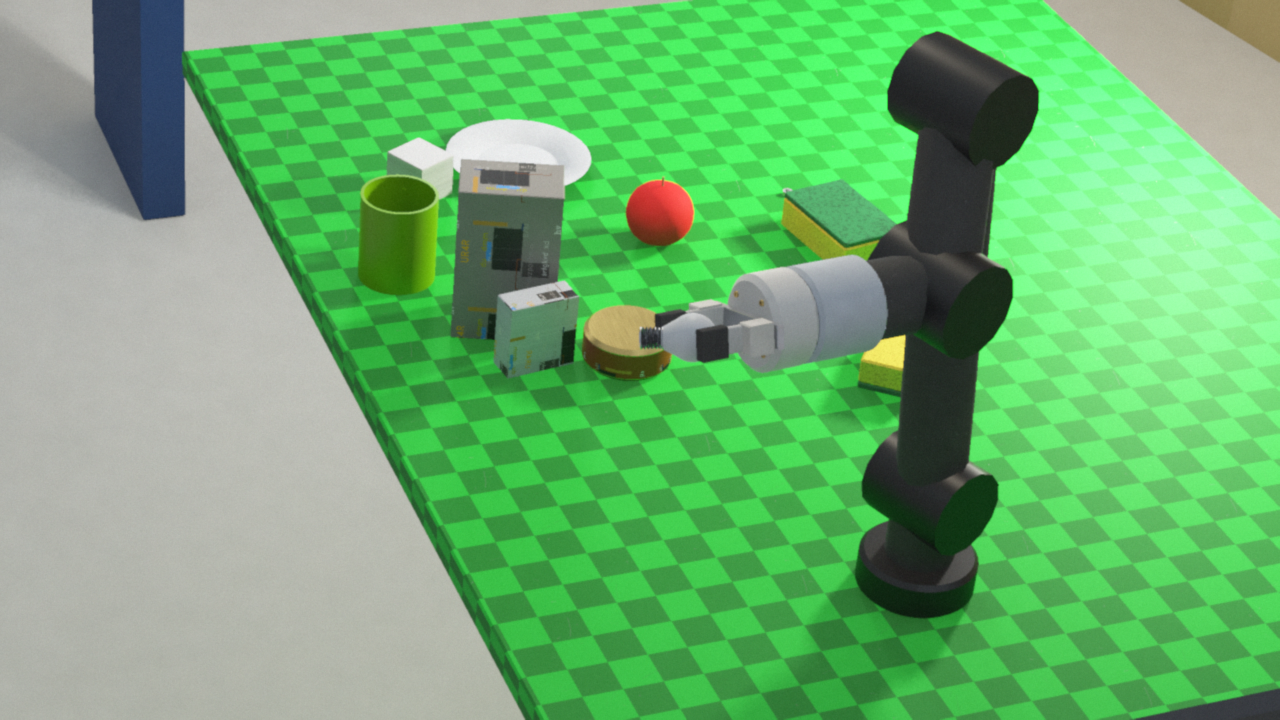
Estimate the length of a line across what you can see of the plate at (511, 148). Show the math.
Real size ≈ 14.9 cm
Edges: (449, 141), (590, 157)
Size in pixels = √((590 - 449)² + (157 - 141)²) = 142 px
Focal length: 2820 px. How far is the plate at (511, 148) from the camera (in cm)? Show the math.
Distance from the camera = focal length × real size / size in pixels = 2820 × 14.9 / 142 = 295.9 cm
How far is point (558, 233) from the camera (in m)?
2.614
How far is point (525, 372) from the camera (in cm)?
263.1
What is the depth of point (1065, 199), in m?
3.000
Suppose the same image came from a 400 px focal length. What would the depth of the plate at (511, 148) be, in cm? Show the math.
Distance from the camera = focal length × real size / size in pixels = 400 × 14.9 / 142 = 42.0 cm
